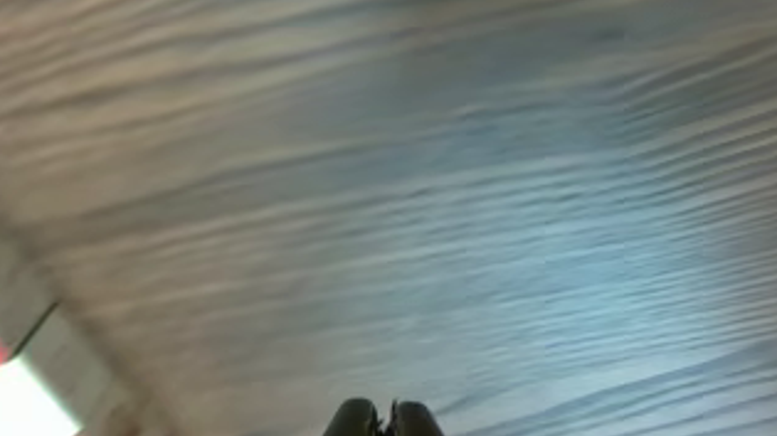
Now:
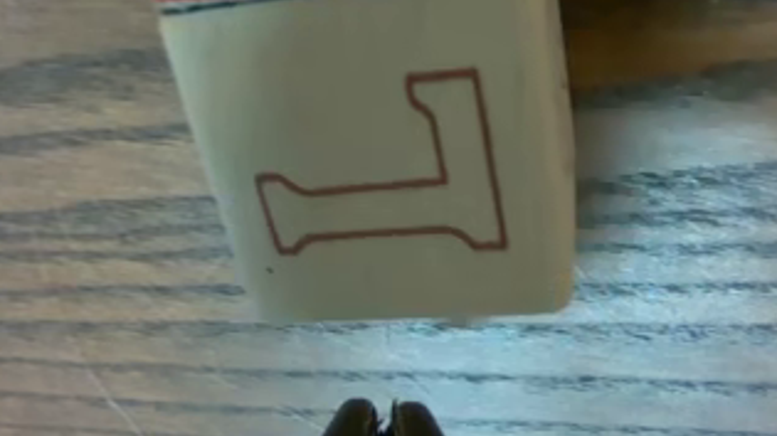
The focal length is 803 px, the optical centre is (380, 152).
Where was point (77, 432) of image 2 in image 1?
out of view
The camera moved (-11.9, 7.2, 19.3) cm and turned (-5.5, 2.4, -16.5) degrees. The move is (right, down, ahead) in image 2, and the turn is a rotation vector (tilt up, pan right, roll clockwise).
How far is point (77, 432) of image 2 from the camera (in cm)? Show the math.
Match in image 1: out of view, so can't triangulate
Depth ≈ 13.7 cm
